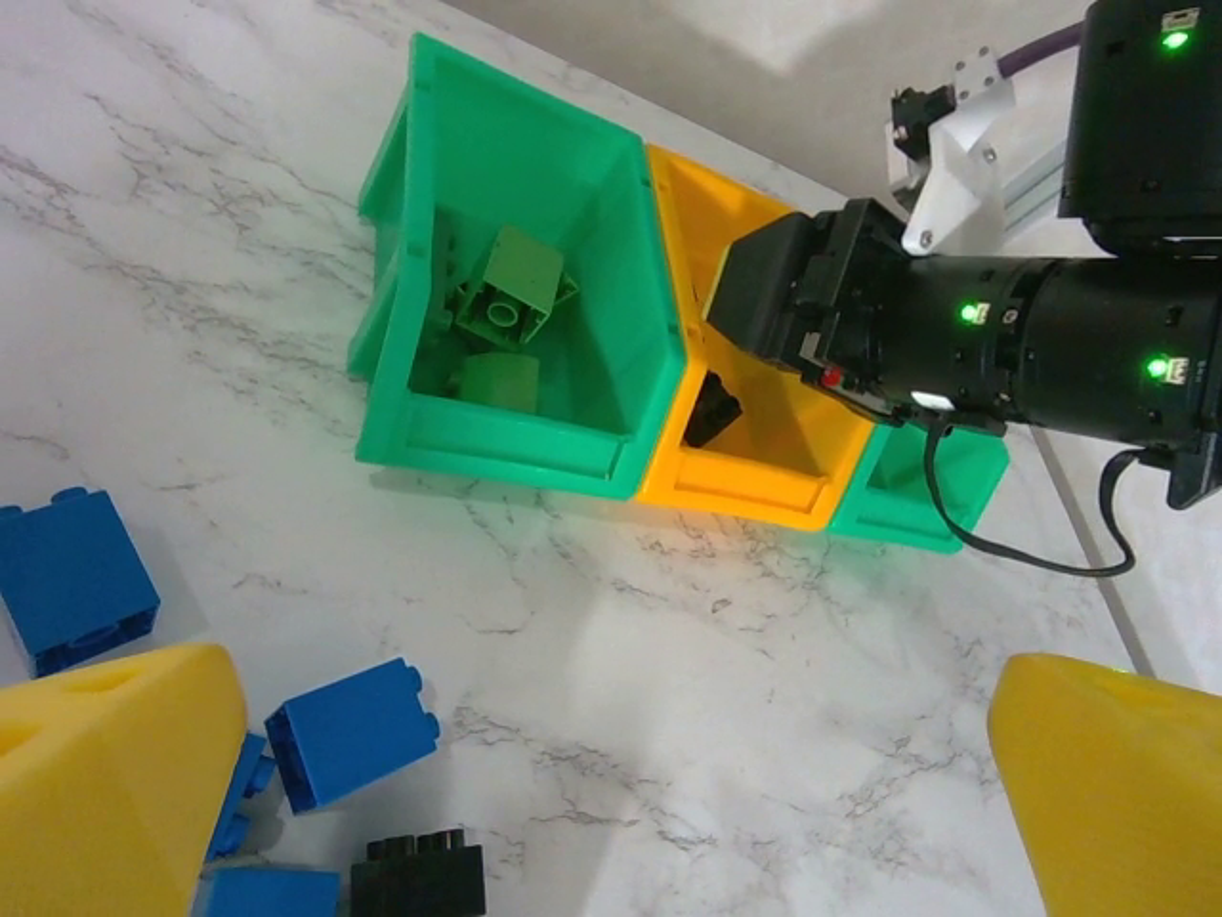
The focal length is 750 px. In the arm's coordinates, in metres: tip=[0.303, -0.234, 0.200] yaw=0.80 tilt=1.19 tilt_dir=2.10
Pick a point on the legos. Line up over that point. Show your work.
Legos: pixel (354, 730)
Where the gripper would land: (277, 833)
Error right in the picture ≈ 0.010 m
Error up in the picture ≈ 0.026 m
Picture right, in the arm's axes = (cos(yaw), sin(yaw)) = (cos(0.80), sin(0.80)) = (0.697, 0.717)
Picture up, in the arm's axes = (-sin(yaw), cos(yaw)) = (-0.717, 0.697)
Move = error right × picture right + error up × picture up = 0.010 × (0.697, 0.717) + 0.026 × (-0.717, 0.697) = (-0.012, 0.025) m
Target = tip + move = (0.303, -0.234) + (-0.012, 0.025) = (0.291, -0.209) m
Distance to move = √((-0.012)² + 0.025²) = 0.028 m
Lined up to begin with (within 0.02 m)? 0.028 ≥ 0.02, so no
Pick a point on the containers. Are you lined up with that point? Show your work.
Containers: pixel (501, 451)
Where the gripper would land: (277, 833)
Error right in the picture ≈ 0.043 m
Error up in the picture ≈ 0.135 m
Picture right, in the arm's axes = (cos(yaw), sin(yaw)) = (cos(0.80), sin(0.80)) = (0.697, 0.717)
Picture up, in the arm's axes = (-sin(yaw), cos(yaw)) = (-0.717, 0.697)
Move = error right × picture right + error up × picture up = 0.043 × (0.697, 0.717) + 0.135 × (-0.717, 0.697) = (-0.067, 0.125) m
Target = tip + move = (0.303, -0.234) + (-0.067, 0.125) = (0.236, -0.109) m
Distance to move = √((-0.067)² + 0.125²) = 0.142 m
Lined up (within 0.02 m)? 0.142 ≥ 0.02, so no
